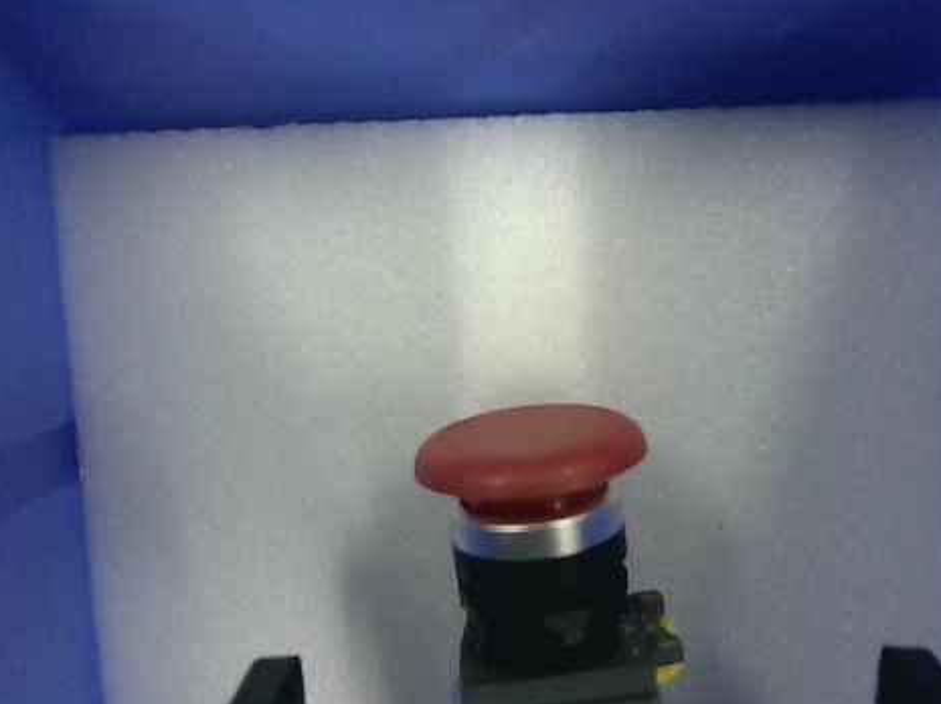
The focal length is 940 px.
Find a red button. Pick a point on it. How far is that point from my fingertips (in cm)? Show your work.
Where the fingertips would meet: pixel (585, 674), depth ≈ 16.0 cm
Red button: pixel (523, 466), depth ≈ 14.9 cm
Ahead = object depth - fingertip depth = 14.9 - 16.0 = -1.1 cm
Right of the fingertips ≈ -1.1 cm
Down from the fingertips ≈ -3.7 cm
Straight-line distance = sqrt(ahead^2 + right^2 + down^2) = sqrt((-1.1)^2 + (-1.1)^2 + (-3.7)^2) = 4.0 cm
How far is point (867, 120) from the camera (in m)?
0.180
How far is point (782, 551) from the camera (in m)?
0.187
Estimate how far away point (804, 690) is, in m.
0.190
